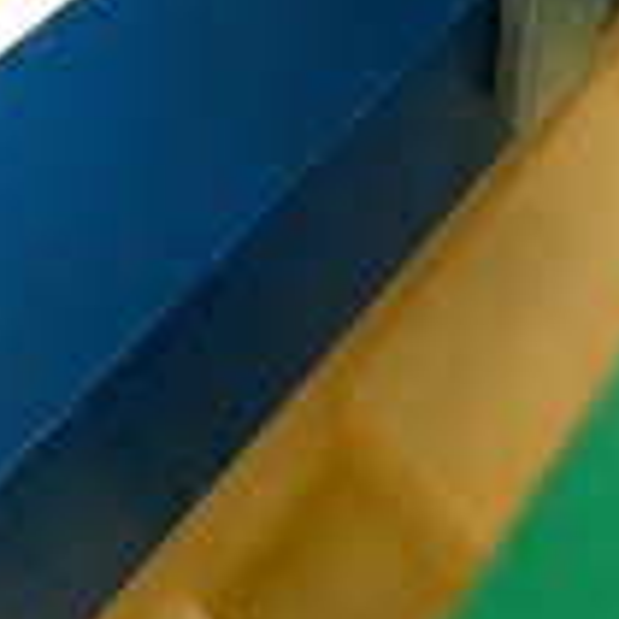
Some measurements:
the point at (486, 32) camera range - 12.3 centimetres
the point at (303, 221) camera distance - 11.1 centimetres
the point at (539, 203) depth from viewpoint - 15.9 centimetres
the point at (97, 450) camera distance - 10.2 centimetres
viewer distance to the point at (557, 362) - 14.7 centimetres
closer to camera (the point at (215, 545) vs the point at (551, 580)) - the point at (551, 580)
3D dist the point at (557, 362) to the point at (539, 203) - 2.4 centimetres
